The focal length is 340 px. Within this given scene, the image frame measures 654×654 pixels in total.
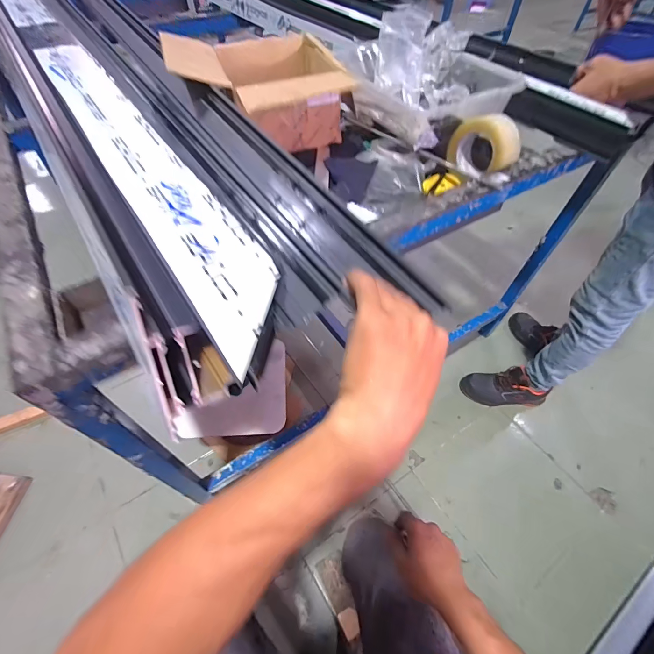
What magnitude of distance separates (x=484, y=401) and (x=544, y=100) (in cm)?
91.8

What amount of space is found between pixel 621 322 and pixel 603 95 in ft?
1.679

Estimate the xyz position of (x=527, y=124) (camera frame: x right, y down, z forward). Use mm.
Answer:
(417, -420, 703)

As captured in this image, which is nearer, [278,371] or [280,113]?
[280,113]

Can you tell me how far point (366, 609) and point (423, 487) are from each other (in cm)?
52.9

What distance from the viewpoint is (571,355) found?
95.1 centimetres

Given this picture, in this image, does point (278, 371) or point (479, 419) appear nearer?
point (278, 371)

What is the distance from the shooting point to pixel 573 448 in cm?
117.4

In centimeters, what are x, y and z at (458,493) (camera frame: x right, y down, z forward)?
(41.0, 51.6, 105.0)

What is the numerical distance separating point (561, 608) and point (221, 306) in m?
1.217

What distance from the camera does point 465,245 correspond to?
1747 mm

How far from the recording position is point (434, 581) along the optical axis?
0.434 m

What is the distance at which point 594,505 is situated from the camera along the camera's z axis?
105.7 cm

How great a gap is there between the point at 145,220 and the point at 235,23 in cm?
134.9

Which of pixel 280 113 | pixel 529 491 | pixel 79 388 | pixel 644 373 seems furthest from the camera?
pixel 644 373

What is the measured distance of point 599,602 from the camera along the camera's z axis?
0.913m

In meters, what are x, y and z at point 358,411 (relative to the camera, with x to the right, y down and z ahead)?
(0.021, 0.057, 0.228)

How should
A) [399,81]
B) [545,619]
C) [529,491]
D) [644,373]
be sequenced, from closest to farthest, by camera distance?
[399,81], [545,619], [529,491], [644,373]

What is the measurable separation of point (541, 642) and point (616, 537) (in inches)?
15.31

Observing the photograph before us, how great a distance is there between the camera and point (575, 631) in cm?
87.6

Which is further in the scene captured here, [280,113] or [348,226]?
[280,113]

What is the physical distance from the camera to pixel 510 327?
1.425 meters

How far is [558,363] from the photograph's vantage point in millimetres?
1005
